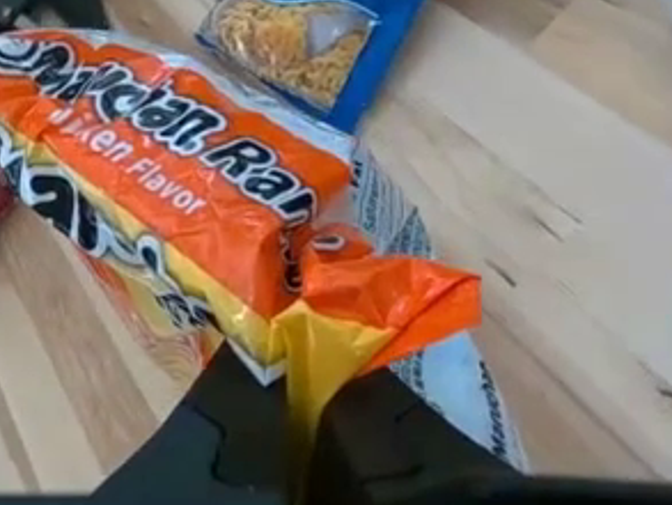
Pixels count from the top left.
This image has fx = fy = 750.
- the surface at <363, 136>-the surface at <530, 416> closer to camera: The surface at <530, 416>
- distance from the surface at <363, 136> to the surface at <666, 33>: 13.8 cm
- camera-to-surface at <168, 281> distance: 9.5 cm
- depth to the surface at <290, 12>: 38.5 cm
